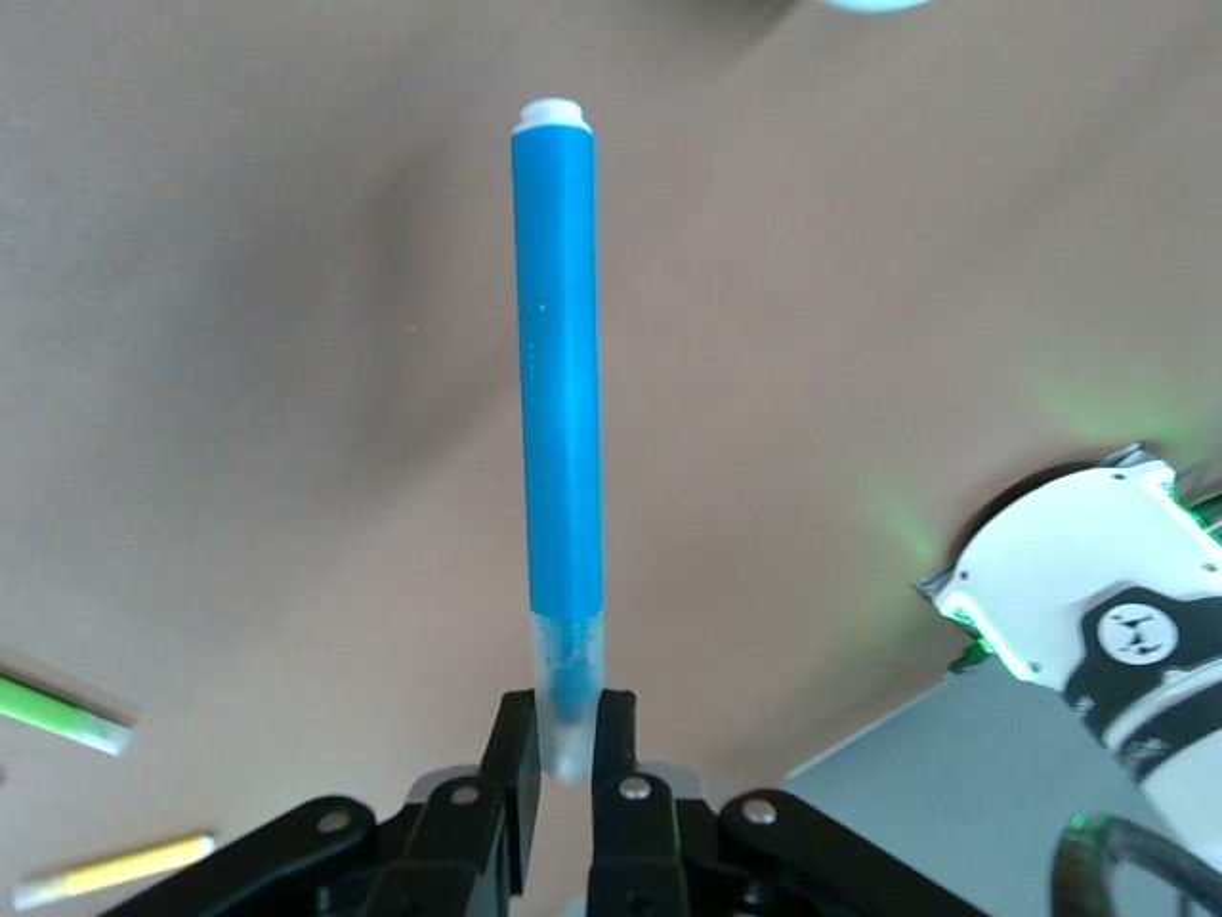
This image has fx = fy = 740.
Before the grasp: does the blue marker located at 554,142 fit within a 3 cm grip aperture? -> Yep
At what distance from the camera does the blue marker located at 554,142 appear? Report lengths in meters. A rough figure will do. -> 0.12 m
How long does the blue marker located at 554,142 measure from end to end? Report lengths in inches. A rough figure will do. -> 5 in
